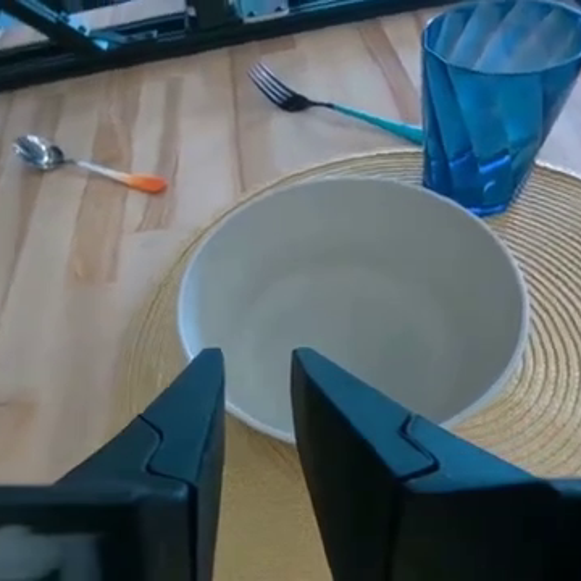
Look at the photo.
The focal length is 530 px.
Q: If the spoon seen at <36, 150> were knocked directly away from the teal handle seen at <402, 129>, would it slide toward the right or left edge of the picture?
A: Left.
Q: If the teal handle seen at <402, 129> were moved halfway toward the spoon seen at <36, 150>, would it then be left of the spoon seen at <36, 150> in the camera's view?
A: No.
